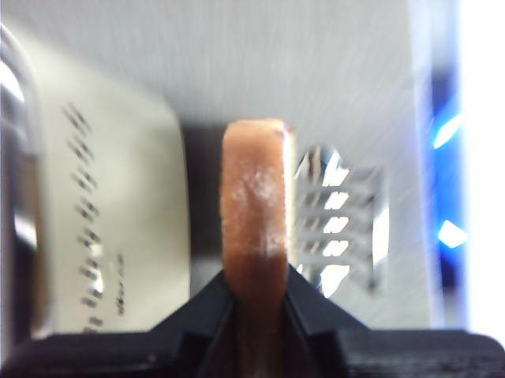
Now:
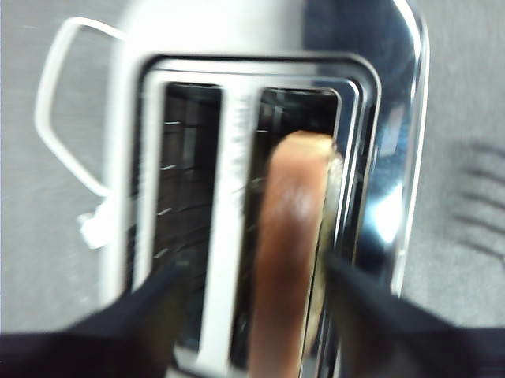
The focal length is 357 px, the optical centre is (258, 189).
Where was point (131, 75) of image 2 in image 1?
out of view
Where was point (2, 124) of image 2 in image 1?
out of view
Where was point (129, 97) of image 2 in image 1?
out of view
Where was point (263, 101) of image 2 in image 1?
out of view
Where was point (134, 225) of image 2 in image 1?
out of view
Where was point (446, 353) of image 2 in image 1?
on the gripper
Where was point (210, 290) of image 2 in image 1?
out of view
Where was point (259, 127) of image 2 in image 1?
out of view
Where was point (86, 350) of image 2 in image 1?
on the gripper
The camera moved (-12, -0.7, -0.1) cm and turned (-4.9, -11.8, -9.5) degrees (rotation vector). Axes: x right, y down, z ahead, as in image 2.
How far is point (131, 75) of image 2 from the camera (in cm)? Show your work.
Match in image 1: out of view, so can't triangulate
Estimated depth ~ 18.9 cm
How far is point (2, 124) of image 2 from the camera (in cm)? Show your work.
Match in image 1: out of view, so can't triangulate
Estimated depth ~ 50.6 cm
